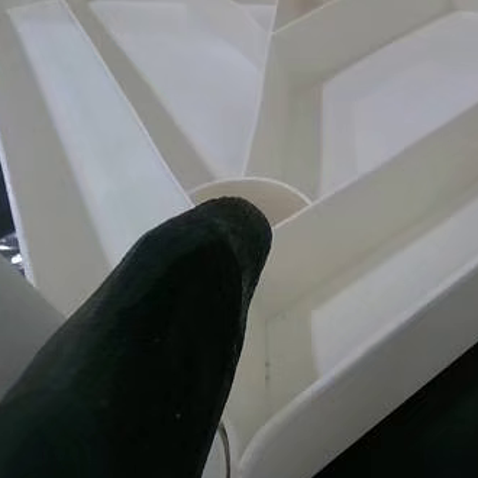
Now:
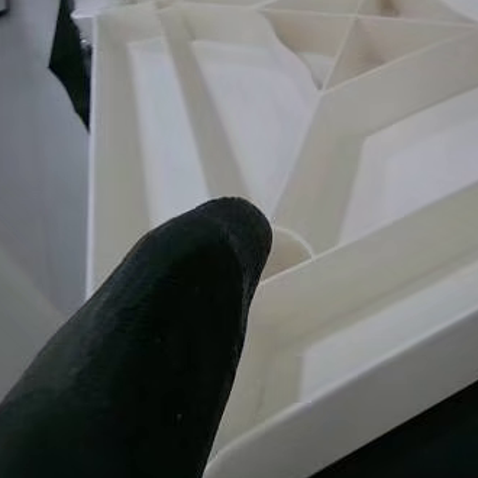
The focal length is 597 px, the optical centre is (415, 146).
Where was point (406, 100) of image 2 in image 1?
[359, 38]
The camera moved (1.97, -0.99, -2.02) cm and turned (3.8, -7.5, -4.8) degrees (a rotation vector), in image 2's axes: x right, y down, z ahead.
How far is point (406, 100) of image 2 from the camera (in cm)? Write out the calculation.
In image 1: (359, 38)
Lens distortion: small
Without the rotation = (359, 38) rotated by (-3.8, 7.5, 4.8) degrees = (445, 78)
Parallax in x = 445 − 406 = 39 px
Pixels from centre = 445 − 415 = 30 px
Depth = (focal length × move right − pixels from centre × move ahead) / parallax = (597 × 1.97 − 30 × (-2.02)) / 39 = (1176.09 − (-60.6)) / 39 = 1236.69 / 39 = 31.7 cm
